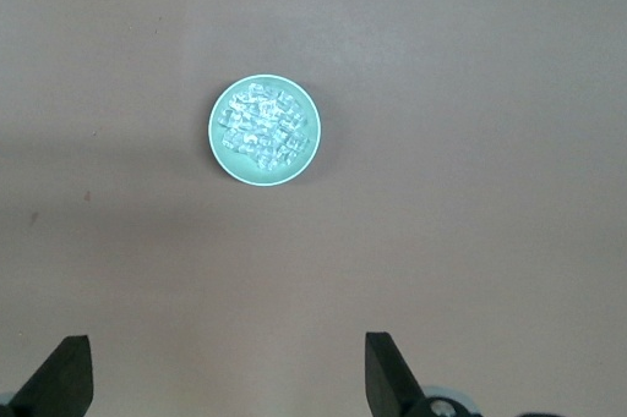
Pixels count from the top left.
Tell me how far the end effector's fingertips are from the pale green bowl at <236, 163>. In millimetres, please. Tell me briefly.

Right now, the pale green bowl at <236, 163> is 436 mm from the gripper tips.

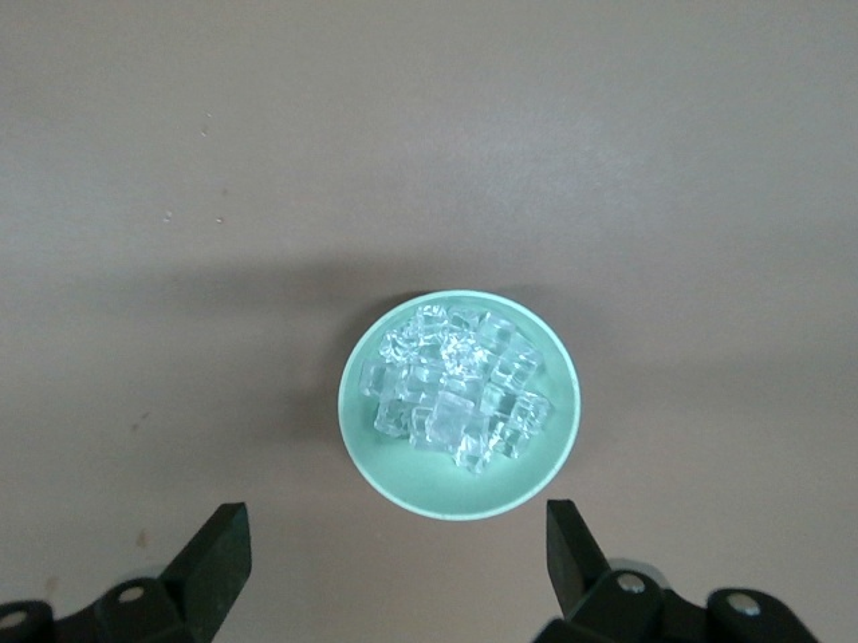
Tell me how far the end effector's fingertips are from the pale green bowl at <421, 481>. In millimetres, please. Tell me briefly.

Right now, the pale green bowl at <421, 481> is 156 mm from the gripper tips.

